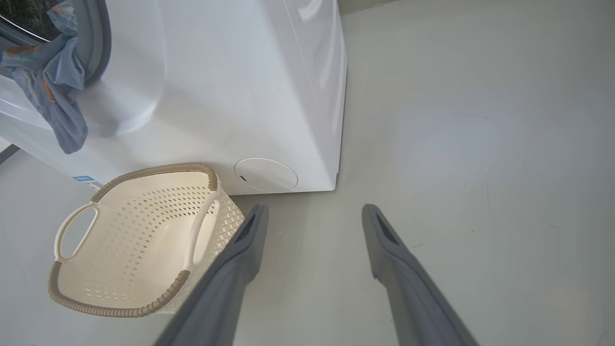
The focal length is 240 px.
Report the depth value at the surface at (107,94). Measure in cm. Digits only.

30.3

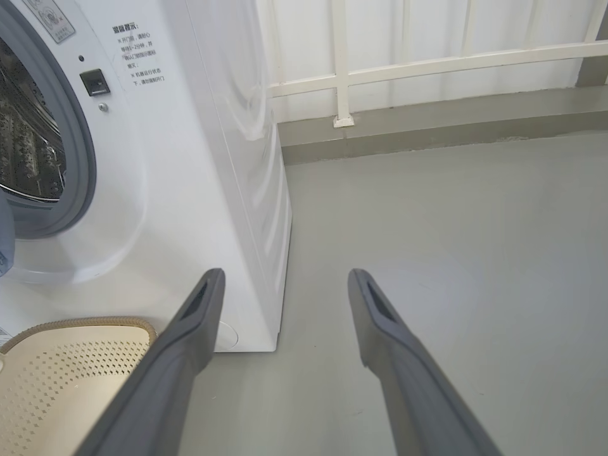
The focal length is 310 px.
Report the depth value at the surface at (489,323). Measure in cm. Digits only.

52.6

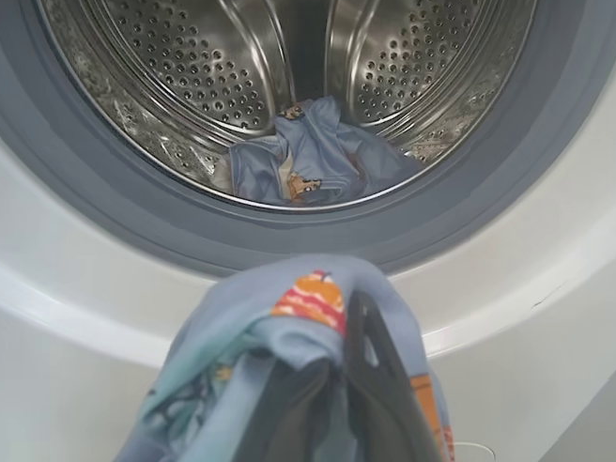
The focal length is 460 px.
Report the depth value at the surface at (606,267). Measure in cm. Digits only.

28.7

